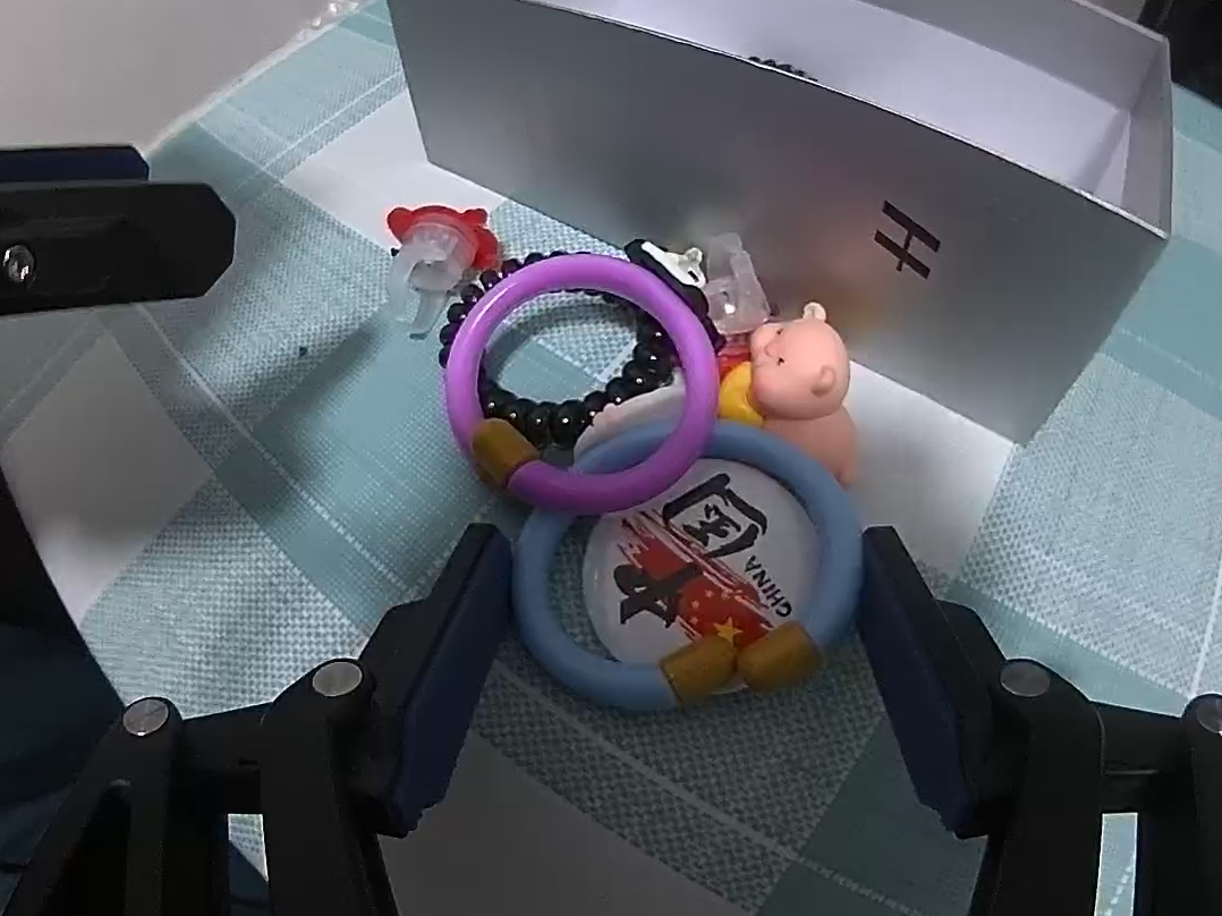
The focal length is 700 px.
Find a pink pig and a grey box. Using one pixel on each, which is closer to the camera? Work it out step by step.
Pink pig: at (796, 361), depth ~ 12.6 cm
Grey box: at (941, 155), depth ~ 10.4 cm
Comparison: 10.4 < 12.6
Closer to the camera: grey box
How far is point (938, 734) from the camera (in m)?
0.068
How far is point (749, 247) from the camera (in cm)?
14.5
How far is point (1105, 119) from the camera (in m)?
0.162
